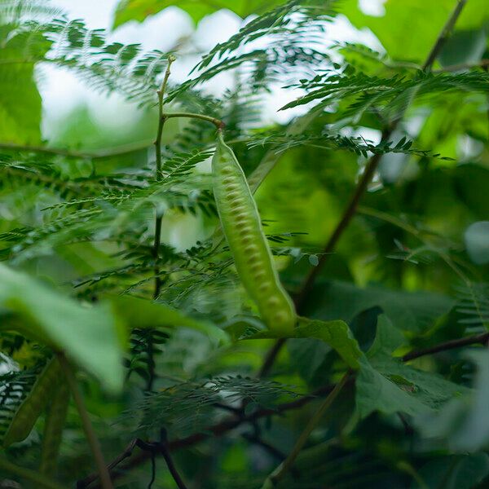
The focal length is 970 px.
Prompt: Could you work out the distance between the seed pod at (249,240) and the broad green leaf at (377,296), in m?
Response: Roughly 0.256 m.

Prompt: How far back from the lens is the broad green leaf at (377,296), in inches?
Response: Looks like 29.8 in.

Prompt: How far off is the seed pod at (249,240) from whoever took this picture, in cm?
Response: Somewhere near 52.6 cm.

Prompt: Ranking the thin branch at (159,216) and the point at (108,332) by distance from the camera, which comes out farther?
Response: My answer is the thin branch at (159,216).

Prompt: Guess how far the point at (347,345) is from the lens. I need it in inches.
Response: Depth: 21.4 in.

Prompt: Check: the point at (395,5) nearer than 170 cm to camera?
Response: yes

